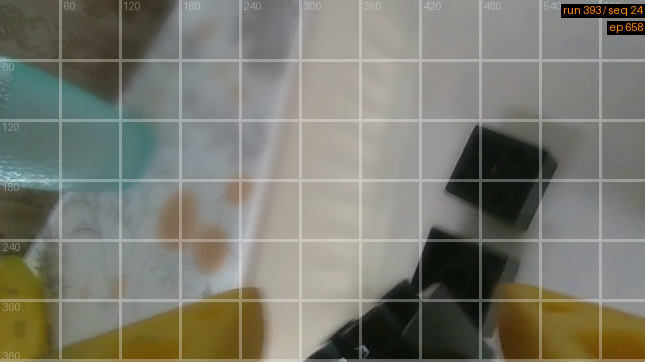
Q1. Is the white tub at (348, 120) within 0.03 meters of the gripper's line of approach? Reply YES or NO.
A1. YES

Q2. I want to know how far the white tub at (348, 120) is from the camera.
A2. approx. 0.216 meters

